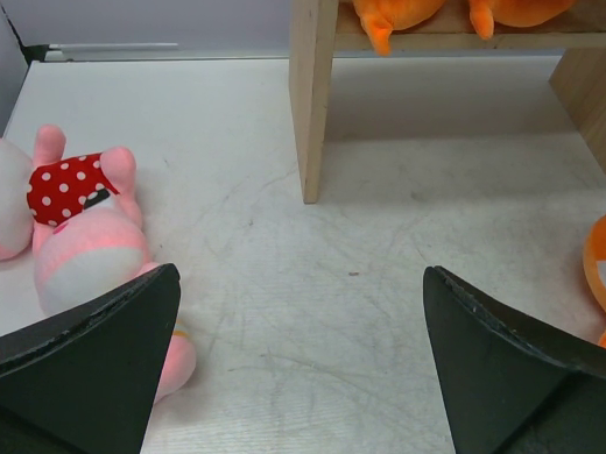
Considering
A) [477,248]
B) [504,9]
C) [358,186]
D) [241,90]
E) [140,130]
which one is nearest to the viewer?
[504,9]

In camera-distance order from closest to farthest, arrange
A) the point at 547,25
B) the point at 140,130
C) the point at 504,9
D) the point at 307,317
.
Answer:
the point at 504,9
the point at 547,25
the point at 307,317
the point at 140,130

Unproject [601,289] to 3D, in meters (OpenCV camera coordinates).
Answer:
(0.282, 0.059, 0.419)

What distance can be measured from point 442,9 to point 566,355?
0.35 metres

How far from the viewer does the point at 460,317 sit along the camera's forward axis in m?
0.11

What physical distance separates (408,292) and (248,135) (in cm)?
27.4

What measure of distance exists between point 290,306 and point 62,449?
14.46 inches

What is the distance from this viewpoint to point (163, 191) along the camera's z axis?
0.52 m

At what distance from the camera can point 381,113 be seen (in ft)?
1.98

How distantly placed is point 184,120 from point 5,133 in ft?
0.72

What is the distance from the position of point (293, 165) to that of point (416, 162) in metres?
0.15

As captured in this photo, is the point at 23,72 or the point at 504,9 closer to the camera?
the point at 504,9

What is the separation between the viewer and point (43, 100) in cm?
59.0

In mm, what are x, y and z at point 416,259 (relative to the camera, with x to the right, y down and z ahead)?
(120, 34, 482)

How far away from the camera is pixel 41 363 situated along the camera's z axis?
7.7 cm

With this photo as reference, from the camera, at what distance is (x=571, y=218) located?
20.45 inches

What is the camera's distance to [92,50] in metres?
0.66

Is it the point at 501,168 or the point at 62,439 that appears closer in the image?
the point at 62,439

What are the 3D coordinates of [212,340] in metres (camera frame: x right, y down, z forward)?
(-0.083, 0.105, 0.427)

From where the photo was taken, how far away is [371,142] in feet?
1.88

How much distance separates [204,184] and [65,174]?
5.60 inches

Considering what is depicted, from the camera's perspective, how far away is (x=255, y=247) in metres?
0.48
